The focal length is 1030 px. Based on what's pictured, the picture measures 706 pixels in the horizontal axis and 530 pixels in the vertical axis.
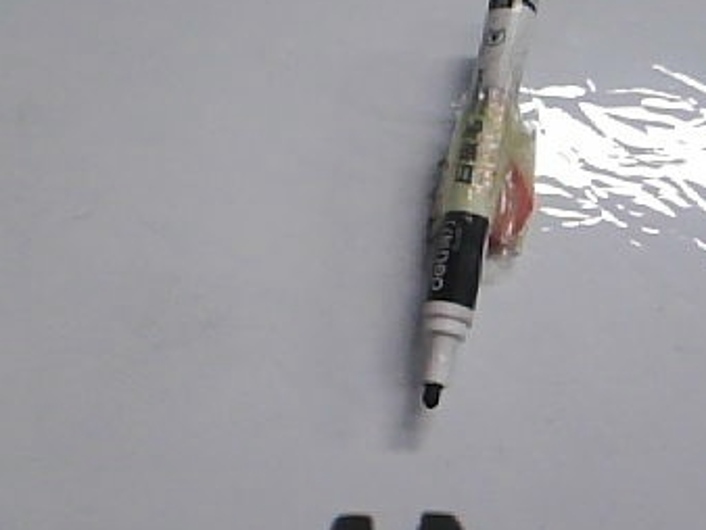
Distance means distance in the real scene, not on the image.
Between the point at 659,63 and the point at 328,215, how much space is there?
0.125 meters

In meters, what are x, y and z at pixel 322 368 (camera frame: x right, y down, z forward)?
(-0.009, 0.031, 0.305)

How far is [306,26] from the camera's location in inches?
13.75

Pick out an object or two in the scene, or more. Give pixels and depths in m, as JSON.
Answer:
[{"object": "board", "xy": [46, 151], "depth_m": 0.330}, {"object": "uncapped black-tipped marker", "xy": [473, 193], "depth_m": 0.299}]

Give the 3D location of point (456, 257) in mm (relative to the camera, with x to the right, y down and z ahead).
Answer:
(30, -2, 294)

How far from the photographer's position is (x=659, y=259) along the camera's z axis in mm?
320

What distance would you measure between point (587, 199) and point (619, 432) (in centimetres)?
7.6

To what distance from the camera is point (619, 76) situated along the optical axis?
0.345 meters

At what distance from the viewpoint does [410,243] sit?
321 millimetres

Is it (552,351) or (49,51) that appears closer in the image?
(552,351)

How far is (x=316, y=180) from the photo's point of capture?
32.8 centimetres

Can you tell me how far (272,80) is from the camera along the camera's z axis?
0.341m

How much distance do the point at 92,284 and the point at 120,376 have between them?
0.030 meters

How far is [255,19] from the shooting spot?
34.9 centimetres

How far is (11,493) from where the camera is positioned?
29.0cm

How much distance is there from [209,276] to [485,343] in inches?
3.39

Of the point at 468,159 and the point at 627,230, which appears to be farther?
the point at 627,230

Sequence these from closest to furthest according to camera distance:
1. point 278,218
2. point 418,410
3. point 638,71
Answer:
point 418,410 < point 278,218 < point 638,71
